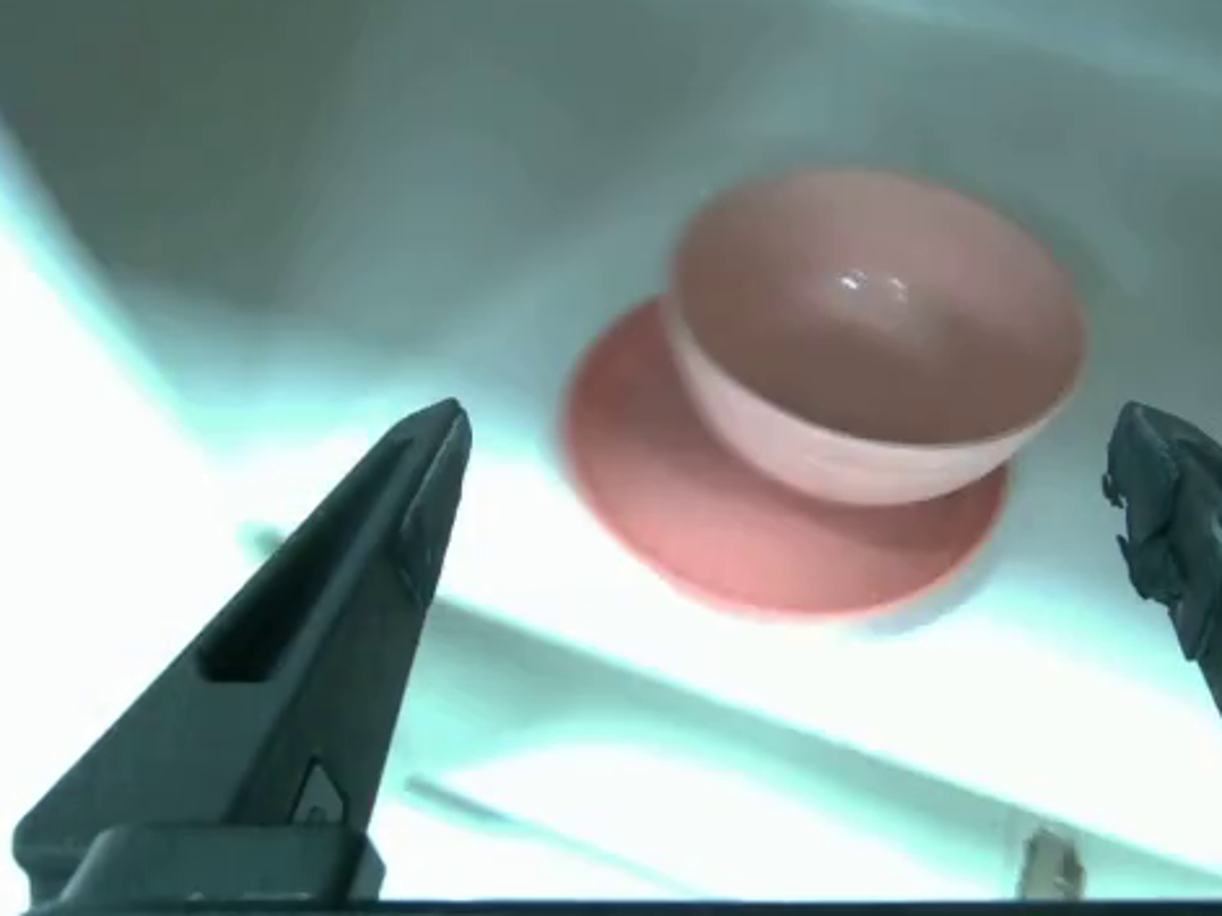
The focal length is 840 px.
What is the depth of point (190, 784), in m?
0.064
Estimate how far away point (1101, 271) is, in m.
0.384
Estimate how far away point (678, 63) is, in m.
0.463
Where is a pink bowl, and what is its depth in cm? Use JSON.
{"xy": [878, 333], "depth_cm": 32.7}
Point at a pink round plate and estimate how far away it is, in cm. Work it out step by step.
Position in the image: (790, 556)
Edges: (568, 404), (948, 578)
Span in the image = sqrt((948 - 568)**2 + (578 - 404)**2) = 418 px
Physical span ~ 14.8 cm
Depth = focal length * physical span / span in the image = 840 * 14.8 / 418 = 29.7 cm
